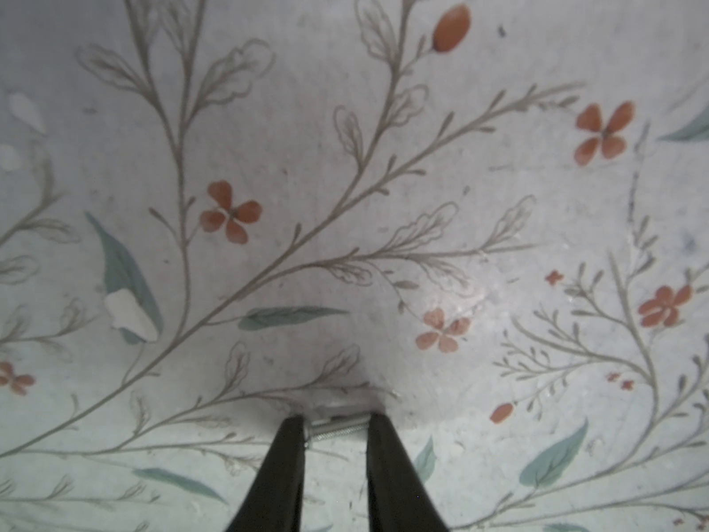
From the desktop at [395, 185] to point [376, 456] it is 6.4 cm.
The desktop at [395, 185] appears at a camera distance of 6.9 cm.
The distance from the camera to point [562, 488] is 11.1 cm.
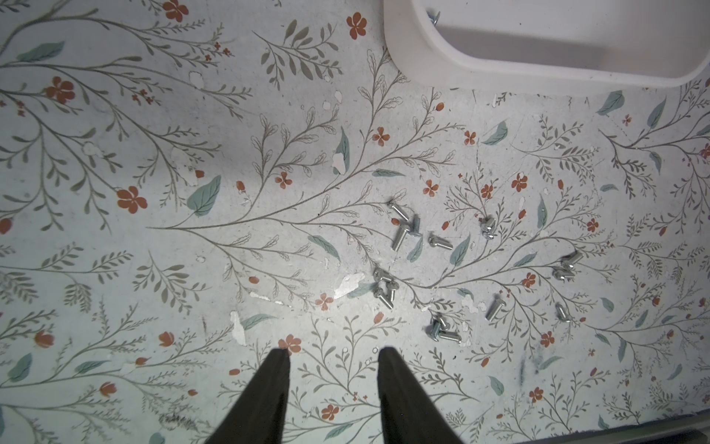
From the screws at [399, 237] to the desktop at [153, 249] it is 19.3 cm.
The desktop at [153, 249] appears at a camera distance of 18.5 cm.
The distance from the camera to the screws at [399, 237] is 21.8 cm.
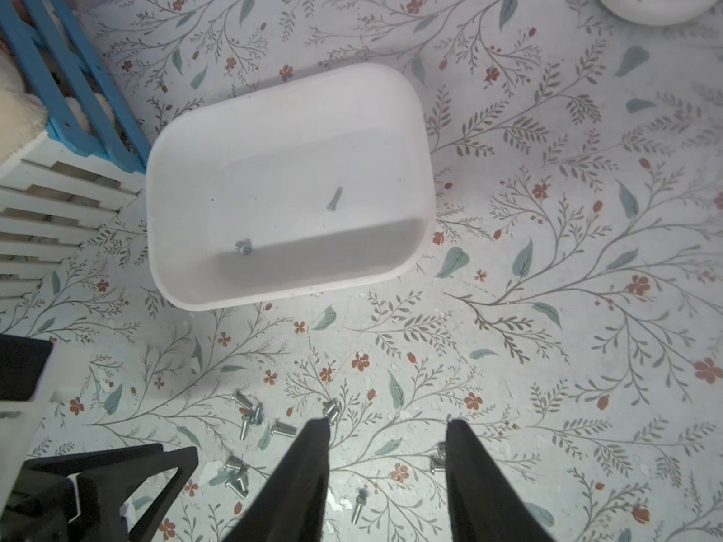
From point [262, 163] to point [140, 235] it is 16.7 cm.
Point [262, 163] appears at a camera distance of 32.7 cm.
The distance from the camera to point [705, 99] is 22.8 cm.
